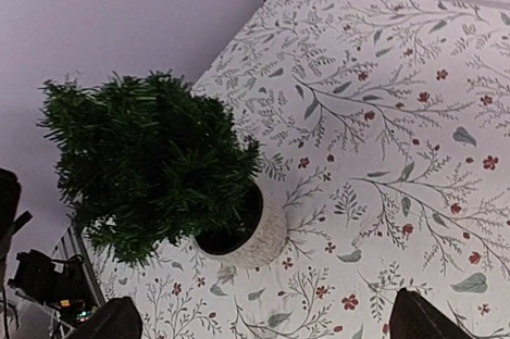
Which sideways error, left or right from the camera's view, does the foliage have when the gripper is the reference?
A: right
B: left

B

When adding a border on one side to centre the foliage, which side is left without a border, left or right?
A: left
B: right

B

